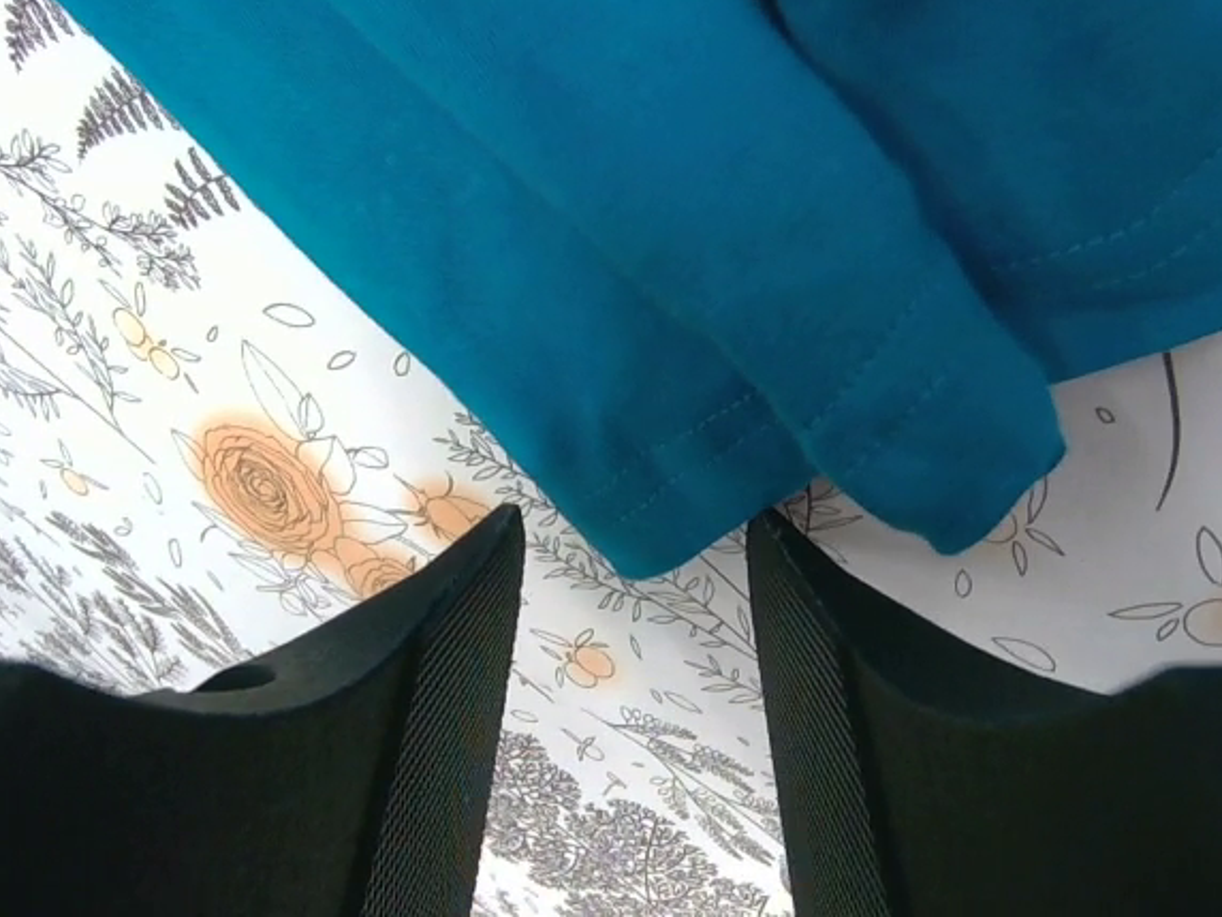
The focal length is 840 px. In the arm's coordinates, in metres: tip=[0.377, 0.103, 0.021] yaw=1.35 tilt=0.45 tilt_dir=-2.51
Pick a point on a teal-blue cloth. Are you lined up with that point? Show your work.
Teal-blue cloth: at (748, 191)
Where the gripper would land: (633, 521)
Error right in the image ≈ 0.020 m
Error up in the image ≈ 0.066 m
Image right, in the arm's axes = (cos(yaw), sin(yaw)) = (cos(1.35), sin(1.35)) = (0.219, 0.976)
Image up, in the arm's axes = (-sin(yaw), cos(yaw)) = (-0.976, 0.219)
Move = error right · image right + error up · image up = 0.020 · (0.219, 0.976) + 0.066 · (-0.976, 0.219) = (-0.060, 0.034) m
New position = tip + move = (0.377, 0.103) + (-0.060, 0.034) = (0.317, 0.137) m
Distance to move = √((-0.060)² + 0.034²) = 0.069 m
Lined up (within 0.02 m)? 0.069 ≥ 0.02, so no
